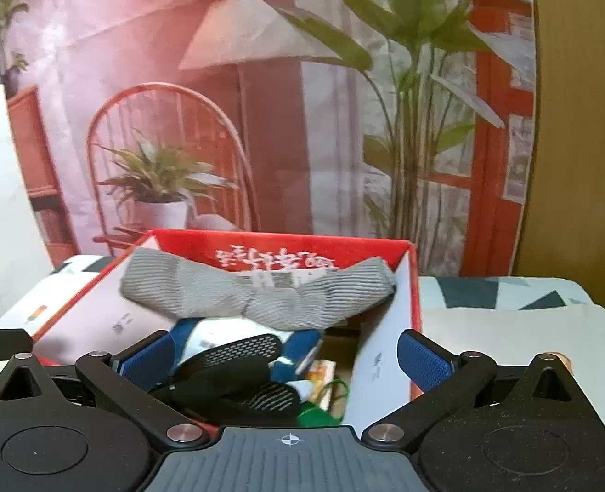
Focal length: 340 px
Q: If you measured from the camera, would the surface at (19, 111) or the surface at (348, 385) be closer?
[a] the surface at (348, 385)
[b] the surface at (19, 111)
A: [a]
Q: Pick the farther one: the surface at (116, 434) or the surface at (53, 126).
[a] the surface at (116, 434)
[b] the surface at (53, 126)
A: [b]
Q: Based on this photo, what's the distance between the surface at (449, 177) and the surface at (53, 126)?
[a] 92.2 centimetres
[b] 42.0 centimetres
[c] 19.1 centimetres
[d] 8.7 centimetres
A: [a]
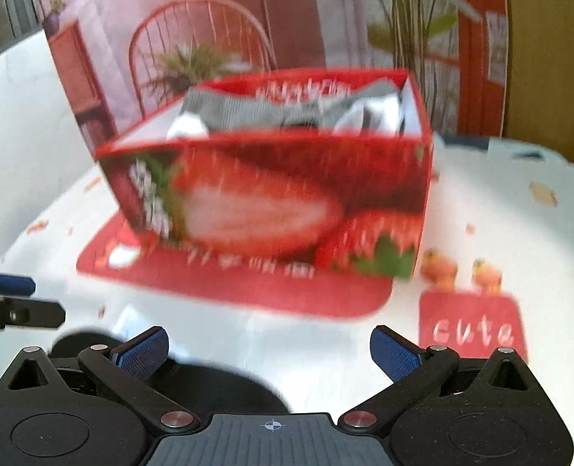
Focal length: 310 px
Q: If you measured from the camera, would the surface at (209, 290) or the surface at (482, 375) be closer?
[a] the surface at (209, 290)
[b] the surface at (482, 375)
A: [b]
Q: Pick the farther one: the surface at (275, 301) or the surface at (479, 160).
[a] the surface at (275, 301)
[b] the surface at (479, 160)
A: [b]
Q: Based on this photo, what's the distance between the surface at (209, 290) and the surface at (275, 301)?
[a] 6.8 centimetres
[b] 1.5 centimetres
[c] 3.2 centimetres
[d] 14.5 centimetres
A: [a]
